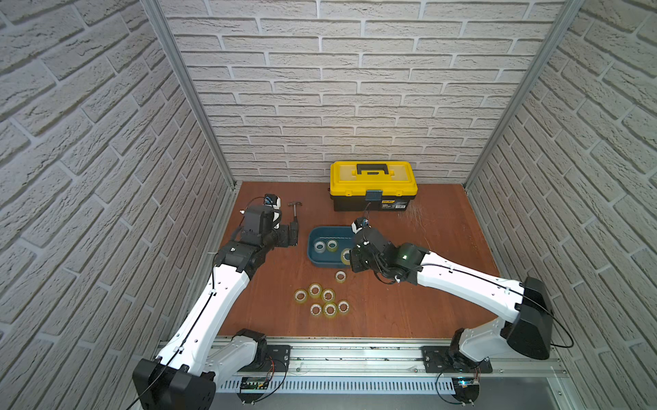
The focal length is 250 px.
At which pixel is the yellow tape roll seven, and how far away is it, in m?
(315, 309), 0.846 m
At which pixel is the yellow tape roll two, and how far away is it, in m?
(300, 296), 0.879 m
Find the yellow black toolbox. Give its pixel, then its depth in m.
(355, 185), 1.007 m
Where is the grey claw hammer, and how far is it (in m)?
(295, 204), 1.138 m
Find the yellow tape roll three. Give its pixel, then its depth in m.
(315, 289), 0.890 m
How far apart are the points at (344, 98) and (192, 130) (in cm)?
58.7
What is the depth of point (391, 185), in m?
1.004
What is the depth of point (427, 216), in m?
1.113
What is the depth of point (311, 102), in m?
0.950
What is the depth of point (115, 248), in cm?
61.0
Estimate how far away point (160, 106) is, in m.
0.764
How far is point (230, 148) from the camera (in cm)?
112.0
